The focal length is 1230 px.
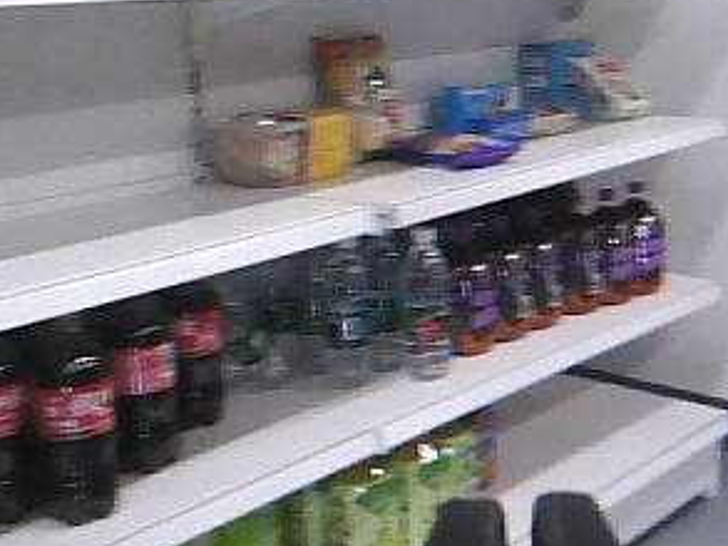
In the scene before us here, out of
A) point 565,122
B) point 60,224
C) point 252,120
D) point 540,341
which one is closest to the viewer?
point 60,224

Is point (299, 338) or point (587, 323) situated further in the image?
point (587, 323)

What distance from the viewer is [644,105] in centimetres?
219.6

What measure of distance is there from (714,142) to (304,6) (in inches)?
38.51

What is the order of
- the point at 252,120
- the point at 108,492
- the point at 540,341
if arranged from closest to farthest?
the point at 108,492 < the point at 252,120 < the point at 540,341

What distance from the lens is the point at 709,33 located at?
234.6 cm

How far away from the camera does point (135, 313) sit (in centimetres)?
152.8

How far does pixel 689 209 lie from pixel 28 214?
4.596ft

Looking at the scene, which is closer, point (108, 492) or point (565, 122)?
point (108, 492)

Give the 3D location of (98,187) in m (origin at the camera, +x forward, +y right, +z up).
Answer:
(1.636, -0.339, 0.110)

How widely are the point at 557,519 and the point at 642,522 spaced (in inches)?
82.74

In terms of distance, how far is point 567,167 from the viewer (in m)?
1.856

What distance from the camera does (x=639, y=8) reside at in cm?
243.9

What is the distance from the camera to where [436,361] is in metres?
1.811

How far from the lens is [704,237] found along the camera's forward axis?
246.0 centimetres

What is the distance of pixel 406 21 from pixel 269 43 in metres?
0.324

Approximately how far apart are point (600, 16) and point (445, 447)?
1.113 meters

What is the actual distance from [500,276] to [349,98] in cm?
36.0

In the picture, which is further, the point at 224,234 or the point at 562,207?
the point at 562,207

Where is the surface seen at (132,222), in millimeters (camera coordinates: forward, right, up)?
(1540, -279, 62)

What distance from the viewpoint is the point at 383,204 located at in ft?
5.245

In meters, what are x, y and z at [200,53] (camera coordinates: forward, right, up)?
(1.713, -0.221, 0.300)

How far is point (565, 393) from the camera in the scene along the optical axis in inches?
94.19
